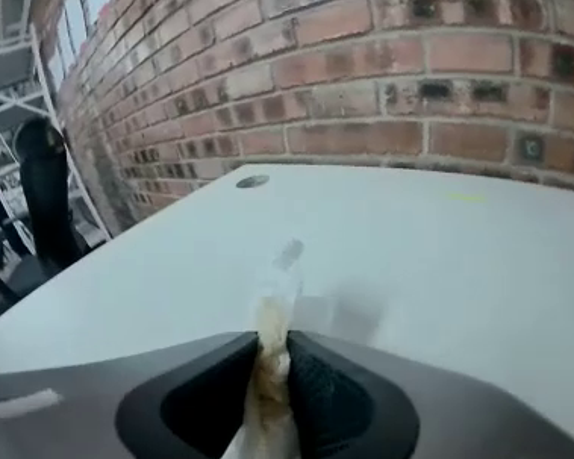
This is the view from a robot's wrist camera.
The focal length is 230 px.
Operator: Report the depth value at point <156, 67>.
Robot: about 47.1cm
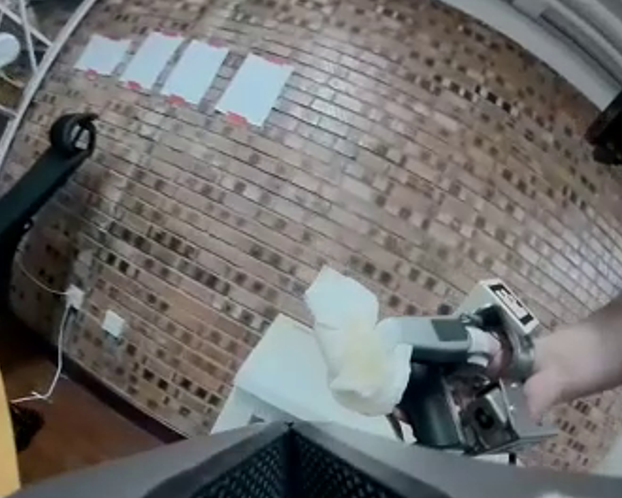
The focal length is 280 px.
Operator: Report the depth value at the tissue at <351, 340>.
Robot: about 19.0cm
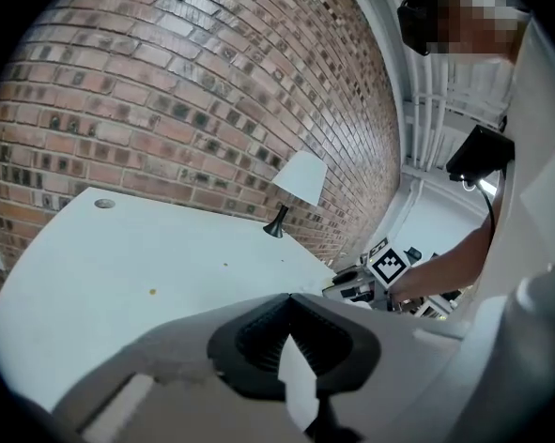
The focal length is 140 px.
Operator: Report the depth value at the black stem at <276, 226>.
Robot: about 62.0cm
